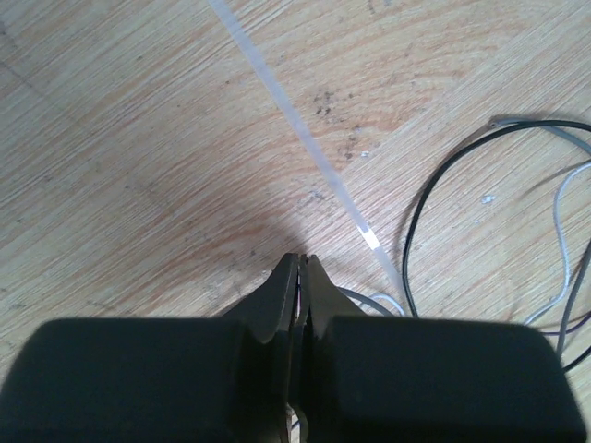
camera depth of pixel <424, 323>: 1.3 inches
est. distance pixel <59, 286> to pixel <484, 281>: 7.5 inches
camera range to pixel <560, 128>: 6.4 inches
pixel <407, 131> or pixel <141, 117> nearer camera: pixel <141, 117>
pixel <484, 281> depth estimate: 7.2 inches
